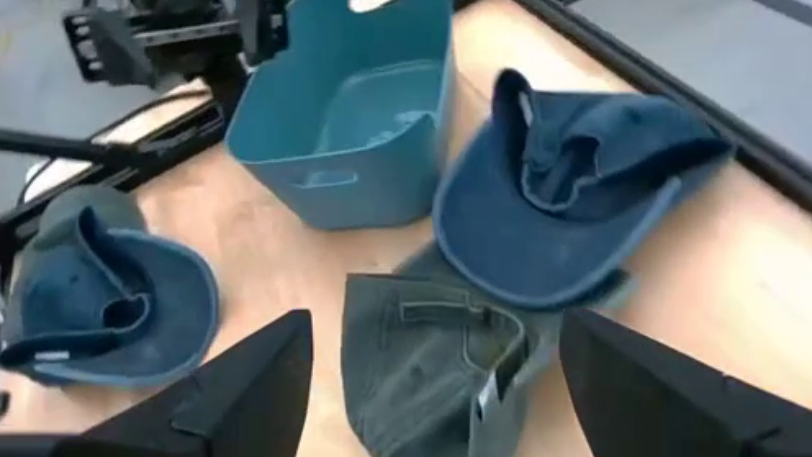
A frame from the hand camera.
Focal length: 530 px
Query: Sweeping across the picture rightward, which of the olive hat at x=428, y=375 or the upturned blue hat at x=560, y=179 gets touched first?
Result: The olive hat
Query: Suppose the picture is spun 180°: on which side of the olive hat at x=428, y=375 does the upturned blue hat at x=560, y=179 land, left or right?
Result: Left
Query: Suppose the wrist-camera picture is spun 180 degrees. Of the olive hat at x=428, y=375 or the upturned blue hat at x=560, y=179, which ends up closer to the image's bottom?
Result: The upturned blue hat
